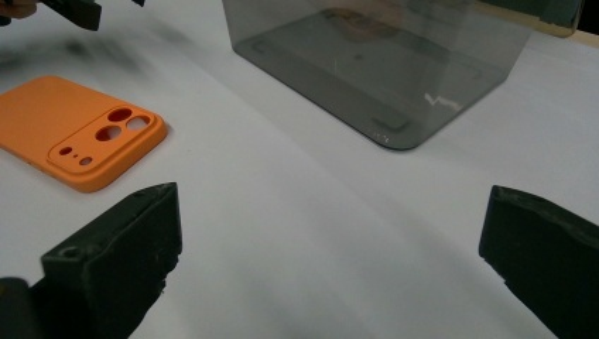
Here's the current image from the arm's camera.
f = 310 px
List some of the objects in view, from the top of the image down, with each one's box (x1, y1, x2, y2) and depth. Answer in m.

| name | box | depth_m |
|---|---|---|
| transparent gray plastic box | [223, 0, 544, 150] | 0.178 |
| orange phone case | [0, 76, 167, 192] | 0.209 |

